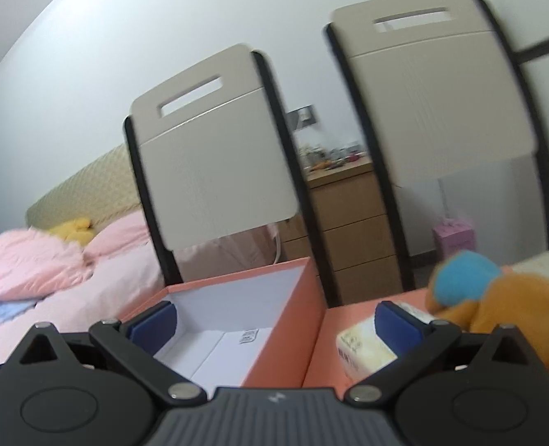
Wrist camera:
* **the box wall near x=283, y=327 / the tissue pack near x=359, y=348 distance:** 8.6 centimetres
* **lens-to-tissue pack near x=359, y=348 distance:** 24.4 centimetres
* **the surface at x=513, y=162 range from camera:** 54.6 centimetres
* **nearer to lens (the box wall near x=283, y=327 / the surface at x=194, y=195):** The box wall near x=283, y=327
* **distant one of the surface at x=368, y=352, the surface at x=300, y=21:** The surface at x=300, y=21
